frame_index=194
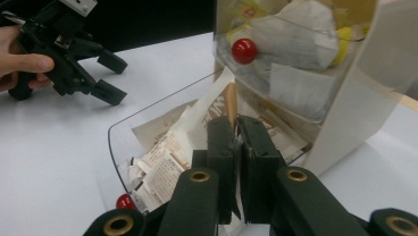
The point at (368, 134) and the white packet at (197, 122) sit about 21.9 cm from each other.
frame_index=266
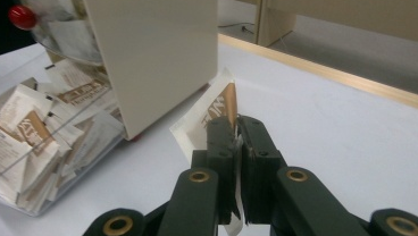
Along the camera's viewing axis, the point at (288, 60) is 44.2 cm out.
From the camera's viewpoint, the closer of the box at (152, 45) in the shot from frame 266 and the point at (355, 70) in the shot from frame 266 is the box at (152, 45) in the shot from frame 266.
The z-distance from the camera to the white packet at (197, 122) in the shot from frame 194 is 13.0 cm.
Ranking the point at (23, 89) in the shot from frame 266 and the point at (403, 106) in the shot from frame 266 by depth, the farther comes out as the point at (403, 106) in the shot from frame 266.
